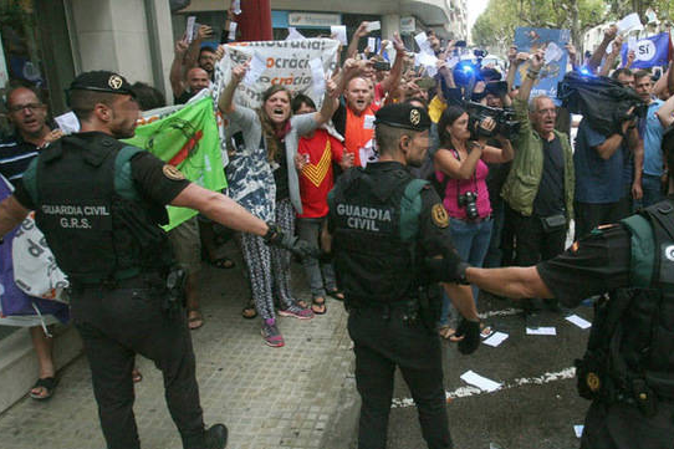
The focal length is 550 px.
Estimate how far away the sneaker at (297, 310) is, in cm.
534.2
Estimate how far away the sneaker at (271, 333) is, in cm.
485.5
